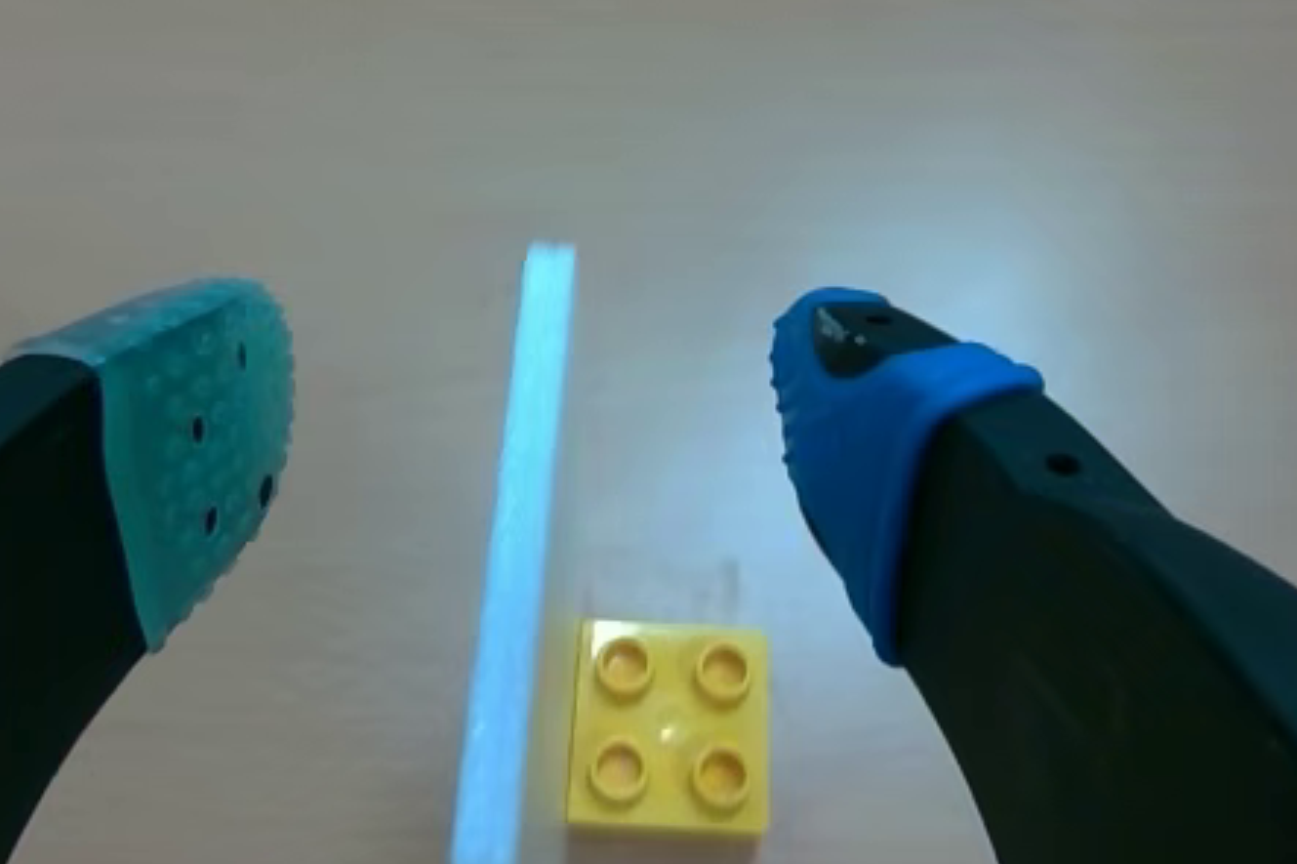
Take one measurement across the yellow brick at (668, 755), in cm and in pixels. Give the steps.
Physical size ≈ 3.1 cm
Opposite edges: (666, 833), (674, 626)
Size in pixels = √((674 - 666)² + (833 - 626)²) = 207 px
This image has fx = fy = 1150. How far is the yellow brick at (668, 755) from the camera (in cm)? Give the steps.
Distance = focal length · physical size / size in pixels = 1150 · 3.1 / 207 = 17.2 cm
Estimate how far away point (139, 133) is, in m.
0.281
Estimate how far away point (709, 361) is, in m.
0.246
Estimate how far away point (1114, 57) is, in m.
0.285
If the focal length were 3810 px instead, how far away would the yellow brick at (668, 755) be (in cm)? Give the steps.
Distance = focal length · physical size / size in pixels = 3810 · 3.1 / 207 = 57.1 cm
